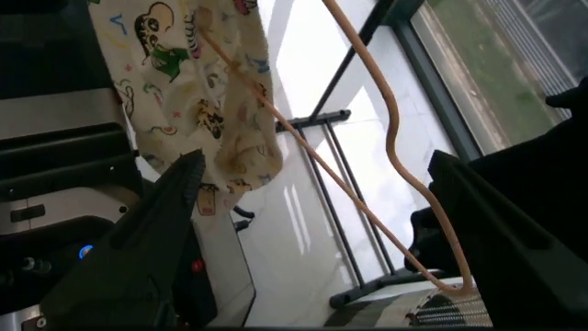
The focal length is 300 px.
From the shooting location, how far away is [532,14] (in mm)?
1091

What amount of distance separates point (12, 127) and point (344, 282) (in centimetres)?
101.2

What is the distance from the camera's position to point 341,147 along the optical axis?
1258 millimetres

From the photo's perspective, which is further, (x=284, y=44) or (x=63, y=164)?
(x=284, y=44)

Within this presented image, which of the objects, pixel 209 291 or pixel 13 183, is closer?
pixel 13 183

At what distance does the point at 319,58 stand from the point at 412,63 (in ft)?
1.765

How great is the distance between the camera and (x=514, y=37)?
1155mm

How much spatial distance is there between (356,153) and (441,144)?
45.8 cm

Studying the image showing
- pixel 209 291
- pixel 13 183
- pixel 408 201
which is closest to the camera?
pixel 13 183

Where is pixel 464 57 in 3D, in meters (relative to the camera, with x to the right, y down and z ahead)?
(0.803, -0.505, 1.368)

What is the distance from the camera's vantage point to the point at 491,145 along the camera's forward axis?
4.323 ft

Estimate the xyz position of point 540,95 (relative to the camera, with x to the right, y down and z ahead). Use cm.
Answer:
(94.4, -26.8, 110.9)

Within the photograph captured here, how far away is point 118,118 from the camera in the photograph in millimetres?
346

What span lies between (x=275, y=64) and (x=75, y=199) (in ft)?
3.722

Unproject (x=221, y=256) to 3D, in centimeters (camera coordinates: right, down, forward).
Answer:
(-20.6, 26.4, 85.9)

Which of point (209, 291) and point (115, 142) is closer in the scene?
point (115, 142)

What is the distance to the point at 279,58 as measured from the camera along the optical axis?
4.456ft

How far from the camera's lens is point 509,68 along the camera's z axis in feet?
3.916

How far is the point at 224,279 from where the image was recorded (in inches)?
33.49

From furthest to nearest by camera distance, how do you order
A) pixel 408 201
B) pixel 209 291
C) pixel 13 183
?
pixel 408 201, pixel 209 291, pixel 13 183

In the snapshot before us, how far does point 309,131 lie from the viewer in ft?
4.204

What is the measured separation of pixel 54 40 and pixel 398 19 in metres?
1.652

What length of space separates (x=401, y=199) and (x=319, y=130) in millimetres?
450
